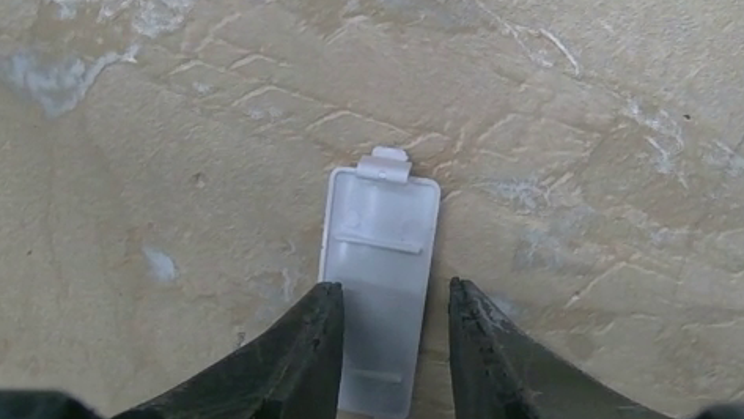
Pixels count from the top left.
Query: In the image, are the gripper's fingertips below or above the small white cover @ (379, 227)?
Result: below
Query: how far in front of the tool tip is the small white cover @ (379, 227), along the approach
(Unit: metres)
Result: 0.011 m
